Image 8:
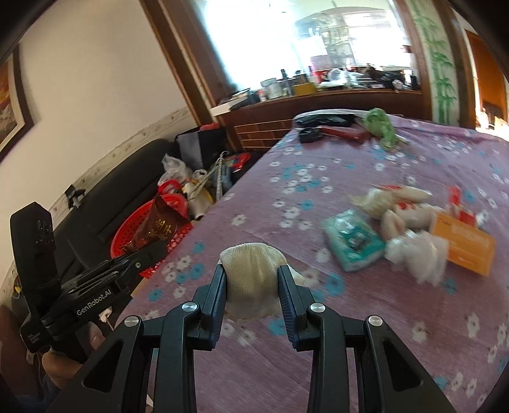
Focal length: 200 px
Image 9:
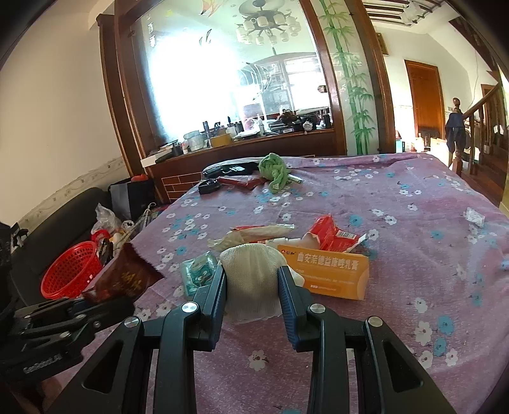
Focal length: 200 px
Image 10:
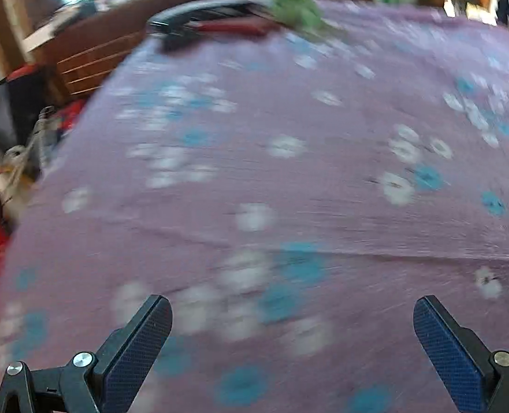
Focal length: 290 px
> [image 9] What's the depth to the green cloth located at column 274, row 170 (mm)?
499 mm
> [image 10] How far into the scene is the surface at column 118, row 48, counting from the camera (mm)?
766 mm
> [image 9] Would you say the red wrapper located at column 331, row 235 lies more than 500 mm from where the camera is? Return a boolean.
false
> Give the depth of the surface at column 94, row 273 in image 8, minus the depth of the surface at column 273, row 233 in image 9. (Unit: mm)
-118 mm
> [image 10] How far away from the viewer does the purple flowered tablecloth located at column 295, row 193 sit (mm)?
184 mm
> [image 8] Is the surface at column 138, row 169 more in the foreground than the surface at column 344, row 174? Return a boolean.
false
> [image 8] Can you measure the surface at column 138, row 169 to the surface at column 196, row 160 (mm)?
400 mm
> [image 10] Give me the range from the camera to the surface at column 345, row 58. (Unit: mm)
312 mm
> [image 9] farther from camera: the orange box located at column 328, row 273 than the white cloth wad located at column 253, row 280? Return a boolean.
true
